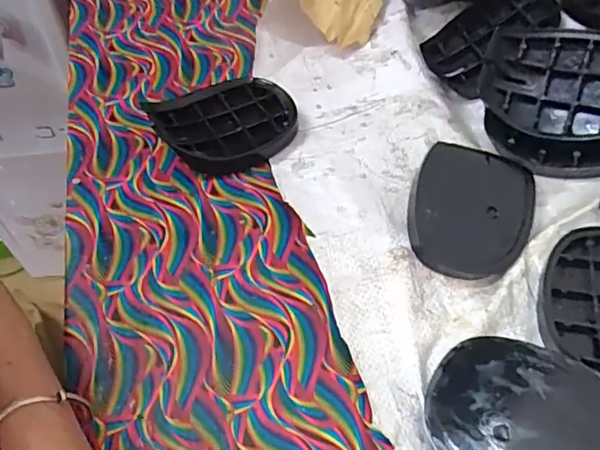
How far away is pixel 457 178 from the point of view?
406mm

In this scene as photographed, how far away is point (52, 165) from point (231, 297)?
2.130 feet

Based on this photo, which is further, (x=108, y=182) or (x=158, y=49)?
(x=158, y=49)

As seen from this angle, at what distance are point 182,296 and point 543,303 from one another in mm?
255

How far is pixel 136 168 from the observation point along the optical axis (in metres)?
0.460

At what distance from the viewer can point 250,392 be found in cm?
34.1

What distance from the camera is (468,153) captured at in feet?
1.380

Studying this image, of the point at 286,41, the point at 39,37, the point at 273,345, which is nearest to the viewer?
the point at 273,345

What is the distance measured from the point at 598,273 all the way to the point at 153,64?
427 millimetres

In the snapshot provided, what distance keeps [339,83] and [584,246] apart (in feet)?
0.827

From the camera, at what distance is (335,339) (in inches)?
14.33

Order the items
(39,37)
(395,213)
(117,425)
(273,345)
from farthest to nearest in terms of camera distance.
(39,37), (395,213), (273,345), (117,425)

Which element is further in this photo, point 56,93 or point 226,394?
point 56,93

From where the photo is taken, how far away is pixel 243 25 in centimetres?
57.0

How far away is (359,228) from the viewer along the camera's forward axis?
0.404 m

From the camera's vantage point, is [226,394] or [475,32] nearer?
[226,394]

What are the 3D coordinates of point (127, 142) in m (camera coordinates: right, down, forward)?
(-0.155, -0.073, 0.472)

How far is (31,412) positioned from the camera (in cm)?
26.3

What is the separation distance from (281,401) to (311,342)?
46 millimetres

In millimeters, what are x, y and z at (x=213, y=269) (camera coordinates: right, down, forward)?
(-66, 34, 396)

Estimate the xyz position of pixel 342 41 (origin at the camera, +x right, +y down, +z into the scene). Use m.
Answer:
(0.040, -0.178, 0.540)

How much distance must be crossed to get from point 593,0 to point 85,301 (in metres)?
0.504

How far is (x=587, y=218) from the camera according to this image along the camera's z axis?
39.8 centimetres
